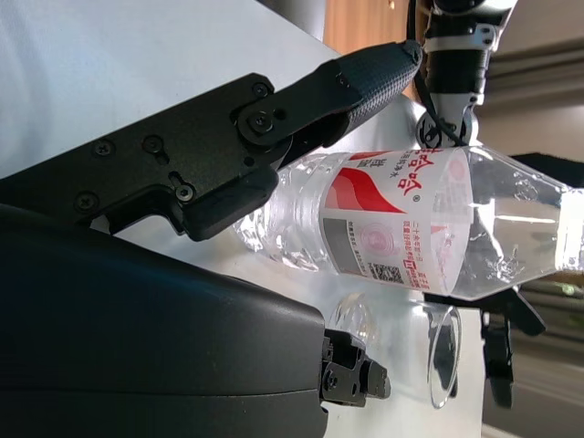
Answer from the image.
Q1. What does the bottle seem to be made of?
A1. Clear plastic

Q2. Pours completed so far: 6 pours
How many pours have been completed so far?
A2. 6 pours have been completed so far.

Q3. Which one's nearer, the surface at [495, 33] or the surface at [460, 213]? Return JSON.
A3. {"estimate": "surface at [460, 213]"}

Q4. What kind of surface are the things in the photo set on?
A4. They are on a plain, white tabletop.

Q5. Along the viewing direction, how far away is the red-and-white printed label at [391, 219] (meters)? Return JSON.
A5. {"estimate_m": 0.144}

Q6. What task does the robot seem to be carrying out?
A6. It seems to be handling a bottle near a cup, perhaps to pour from it.

